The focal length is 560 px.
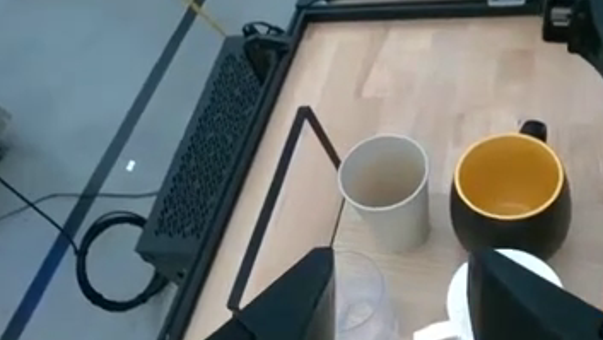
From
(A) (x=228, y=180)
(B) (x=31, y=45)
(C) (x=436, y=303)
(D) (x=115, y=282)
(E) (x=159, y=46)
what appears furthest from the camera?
(B) (x=31, y=45)

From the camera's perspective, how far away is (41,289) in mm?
1826

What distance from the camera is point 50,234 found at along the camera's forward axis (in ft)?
6.420

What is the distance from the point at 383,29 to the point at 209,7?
1.797 m

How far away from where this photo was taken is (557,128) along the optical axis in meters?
0.642

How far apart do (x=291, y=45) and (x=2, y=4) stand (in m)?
2.759

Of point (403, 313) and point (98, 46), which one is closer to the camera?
point (403, 313)

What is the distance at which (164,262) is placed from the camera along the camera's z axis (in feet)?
3.600

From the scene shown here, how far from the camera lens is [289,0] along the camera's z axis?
7.654 ft

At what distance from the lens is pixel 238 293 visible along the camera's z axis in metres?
0.427

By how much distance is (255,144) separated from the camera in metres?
0.765

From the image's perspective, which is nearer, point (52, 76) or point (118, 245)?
point (118, 245)

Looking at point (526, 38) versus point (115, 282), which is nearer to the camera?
point (526, 38)

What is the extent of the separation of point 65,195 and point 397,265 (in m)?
1.756

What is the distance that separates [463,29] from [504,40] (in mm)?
64

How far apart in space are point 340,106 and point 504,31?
25.6cm

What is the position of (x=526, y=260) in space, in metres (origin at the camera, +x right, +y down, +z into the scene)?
(0.176, 0.070, 0.415)

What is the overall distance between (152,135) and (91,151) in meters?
0.253

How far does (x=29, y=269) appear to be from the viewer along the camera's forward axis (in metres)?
1.895

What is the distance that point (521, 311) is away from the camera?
7.6cm

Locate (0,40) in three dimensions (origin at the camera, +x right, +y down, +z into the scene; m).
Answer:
(-1.446, -0.629, 2.821)

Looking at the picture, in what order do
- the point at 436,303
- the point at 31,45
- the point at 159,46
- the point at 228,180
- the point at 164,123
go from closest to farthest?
the point at 436,303 → the point at 228,180 → the point at 164,123 → the point at 159,46 → the point at 31,45

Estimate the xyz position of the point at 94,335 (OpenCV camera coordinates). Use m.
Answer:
(-0.597, 0.484, 1.662)
